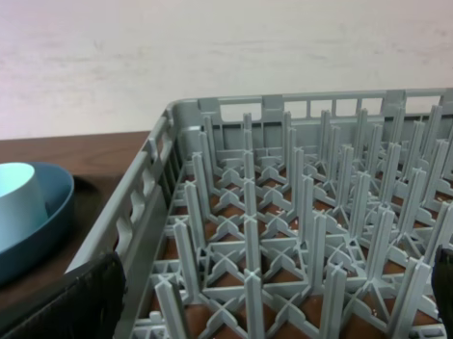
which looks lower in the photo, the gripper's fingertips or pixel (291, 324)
Pixel (291, 324).
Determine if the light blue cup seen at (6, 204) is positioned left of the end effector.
Yes.
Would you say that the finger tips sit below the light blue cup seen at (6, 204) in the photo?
Yes.
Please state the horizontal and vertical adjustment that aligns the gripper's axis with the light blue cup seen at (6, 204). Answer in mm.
236 millimetres left; 75 millimetres down.
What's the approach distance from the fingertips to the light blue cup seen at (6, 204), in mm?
About 161 millimetres.
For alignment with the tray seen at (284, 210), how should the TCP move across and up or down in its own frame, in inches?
0.5 inches right; 5.1 inches down.
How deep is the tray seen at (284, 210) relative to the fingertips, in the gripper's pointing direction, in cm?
About 23.9 centimetres.
